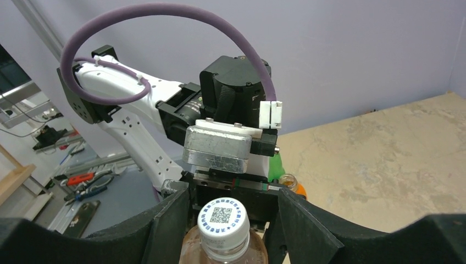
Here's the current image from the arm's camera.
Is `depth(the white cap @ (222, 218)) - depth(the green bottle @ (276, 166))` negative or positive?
negative
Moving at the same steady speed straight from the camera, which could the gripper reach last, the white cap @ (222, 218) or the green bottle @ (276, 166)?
the green bottle
